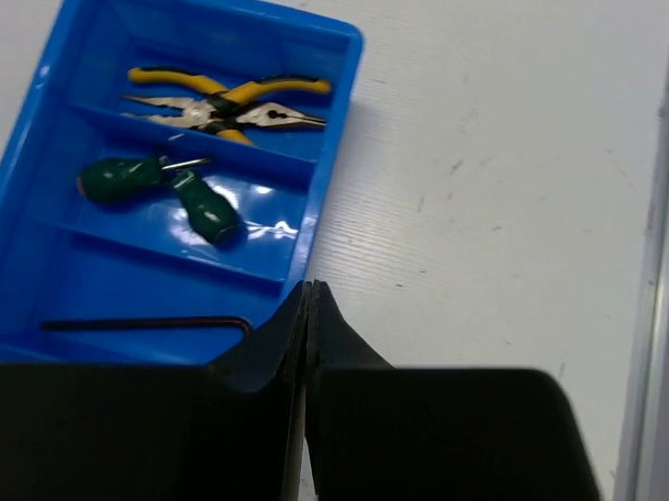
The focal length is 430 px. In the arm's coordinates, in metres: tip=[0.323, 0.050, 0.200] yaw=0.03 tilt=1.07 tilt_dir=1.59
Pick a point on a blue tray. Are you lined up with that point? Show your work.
Blue tray: pixel (63, 256)
Spot straight below the gripper: (319, 310)
Error right in the image ≈ -0.195 m
Error up in the image ≈ 0.037 m
Image right, in the arm's axes = (cos(yaw), sin(yaw)) = (cos(0.03), sin(0.03)) = (1.000, 0.030)
Image up, in the arm's axes = (-sin(yaw), cos(yaw)) = (-0.030, 1.000)
Move = error right · image right + error up · image up = -0.195 · (1.000, 0.030) + 0.037 · (-0.030, 1.000) = (-0.196, 0.031) m
Target = tip + move = (0.323, 0.050) + (-0.196, 0.031) = (0.127, 0.081) m
Length of the move = √((-0.196)² + 0.031²) = 0.198 m
Lined up (within 0.02 m)? 0.198 ≥ 0.02, so no
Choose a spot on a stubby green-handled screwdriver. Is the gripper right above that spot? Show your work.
Stubby green-handled screwdriver: pixel (214, 220)
Spot straight below the gripper: (319, 310)
Error right in the image ≈ -0.074 m
Error up in the image ≈ 0.061 m
Image right, in the arm's axes = (cos(yaw), sin(yaw)) = (cos(0.03), sin(0.03)) = (1.000, 0.030)
Image up, in the arm's axes = (-sin(yaw), cos(yaw)) = (-0.030, 1.000)
Move = error right · image right + error up · image up = -0.074 · (1.000, 0.030) + 0.061 · (-0.030, 1.000) = (-0.076, 0.059) m
Target = tip + move = (0.323, 0.050) + (-0.076, 0.059) = (0.247, 0.109) m
Length of the move = √((-0.076)² + 0.059²) = 0.096 m
Lined up (within 0.02 m)? 0.096 ≥ 0.02, so no
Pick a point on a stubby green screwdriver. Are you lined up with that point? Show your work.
Stubby green screwdriver: pixel (109, 179)
Spot straight below the gripper: (319, 310)
Error right in the image ≈ -0.152 m
Error up in the image ≈ 0.090 m
Image right, in the arm's axes = (cos(yaw), sin(yaw)) = (cos(0.03), sin(0.03)) = (1.000, 0.030)
Image up, in the arm's axes = (-sin(yaw), cos(yaw)) = (-0.030, 1.000)
Move = error right · image right + error up · image up = -0.152 · (1.000, 0.030) + 0.090 · (-0.030, 1.000) = (-0.155, 0.085) m
Target = tip + move = (0.323, 0.050) + (-0.155, 0.085) = (0.168, 0.135) m
Length of the move = √((-0.155)² + 0.085²) = 0.177 m
Lined up (within 0.02 m)? 0.177 ≥ 0.02, so no
